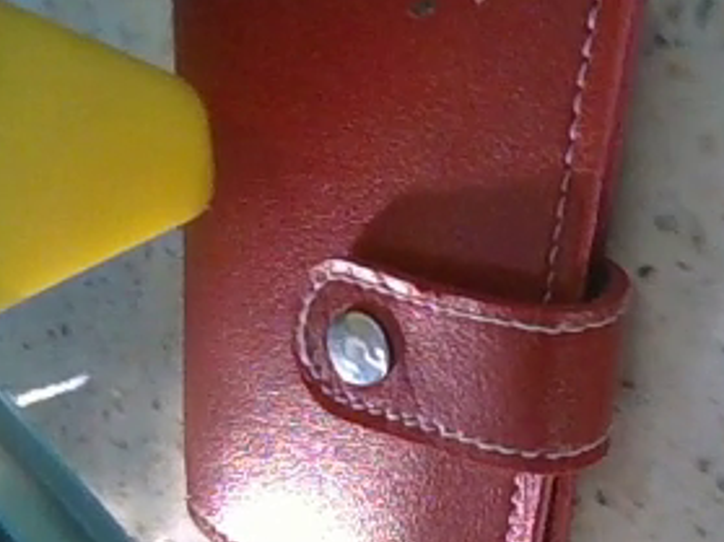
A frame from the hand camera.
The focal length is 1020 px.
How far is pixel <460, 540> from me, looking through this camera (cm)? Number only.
13.1

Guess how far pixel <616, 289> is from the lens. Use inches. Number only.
4.5

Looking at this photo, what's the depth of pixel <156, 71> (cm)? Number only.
12.1

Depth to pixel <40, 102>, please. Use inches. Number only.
4.2

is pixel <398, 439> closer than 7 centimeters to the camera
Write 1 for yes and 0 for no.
0

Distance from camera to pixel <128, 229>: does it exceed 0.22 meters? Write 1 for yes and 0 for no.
0

